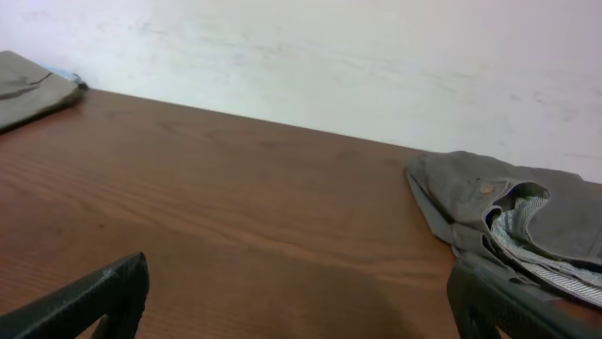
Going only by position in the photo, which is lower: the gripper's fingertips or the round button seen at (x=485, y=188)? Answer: the gripper's fingertips
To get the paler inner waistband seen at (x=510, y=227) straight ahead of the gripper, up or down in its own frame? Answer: down
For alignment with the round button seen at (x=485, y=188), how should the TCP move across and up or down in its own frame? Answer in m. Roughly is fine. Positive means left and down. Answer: [-0.21, 0.09]
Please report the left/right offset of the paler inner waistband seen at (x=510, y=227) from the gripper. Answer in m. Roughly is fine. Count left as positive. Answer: -0.25
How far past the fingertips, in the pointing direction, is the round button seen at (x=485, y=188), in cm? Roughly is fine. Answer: 24
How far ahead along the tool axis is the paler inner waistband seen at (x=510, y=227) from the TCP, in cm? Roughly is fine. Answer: 22
